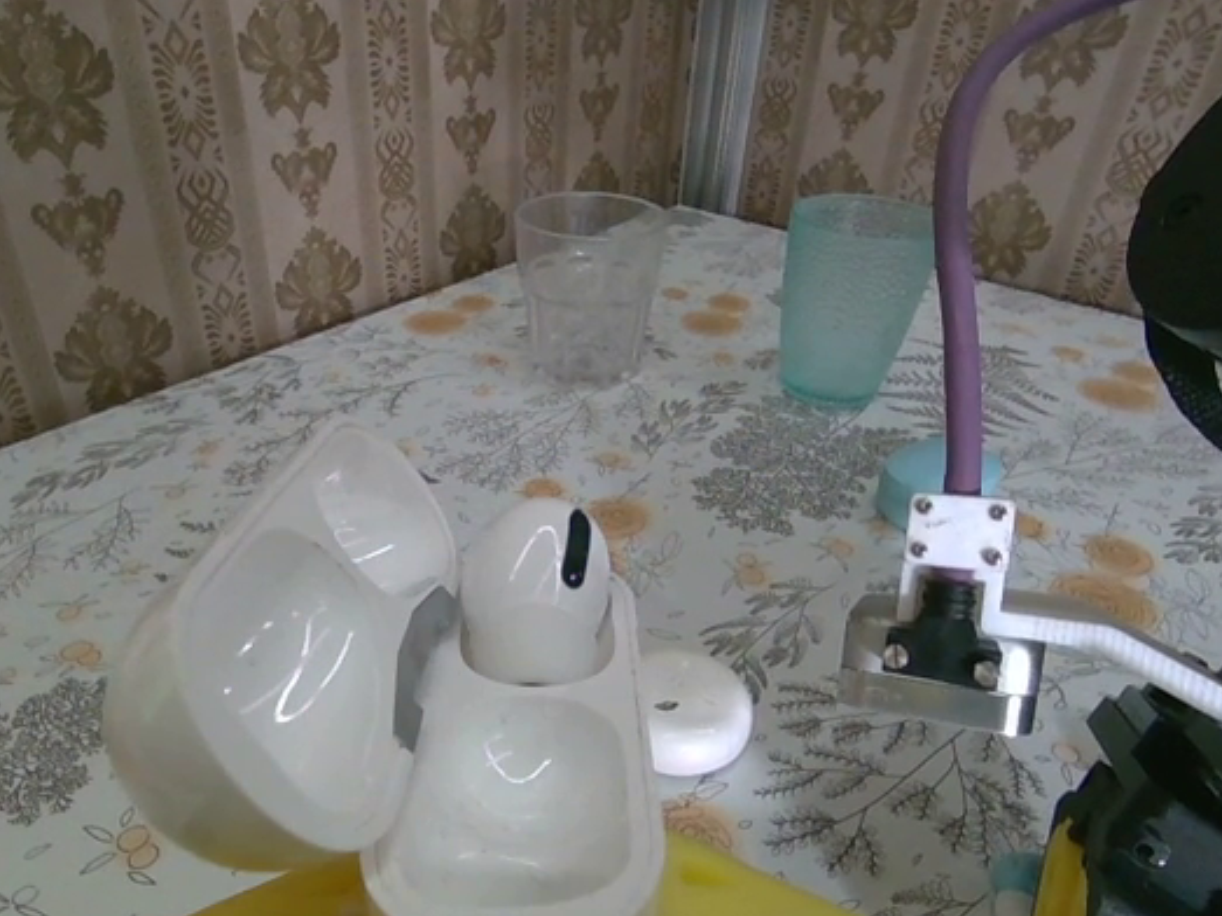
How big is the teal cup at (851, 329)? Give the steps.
Actual size ≈ 11.5 cm
Opposite edges: (844, 408), (865, 196)
Apparent size = √((865 − 844)² + (408 − 196)²) = 213 px
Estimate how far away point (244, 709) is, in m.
0.058
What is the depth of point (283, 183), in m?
0.540
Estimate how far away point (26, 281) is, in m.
0.456
